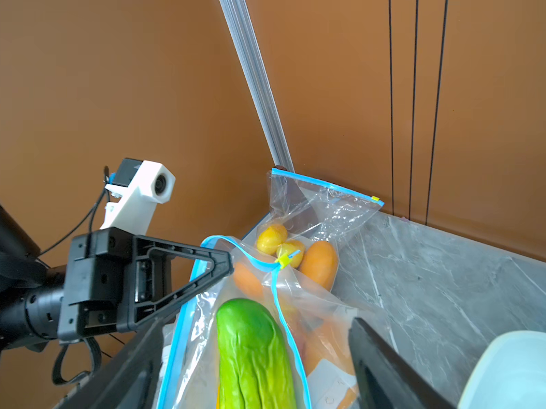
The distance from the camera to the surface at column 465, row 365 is 37.1 cm.
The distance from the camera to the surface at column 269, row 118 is 69.5 cm.
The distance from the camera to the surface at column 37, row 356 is 45.6 cm.
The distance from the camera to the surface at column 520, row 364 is 34.4 cm.
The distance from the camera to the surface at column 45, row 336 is 17.6 cm.
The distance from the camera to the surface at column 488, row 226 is 49.0 cm.
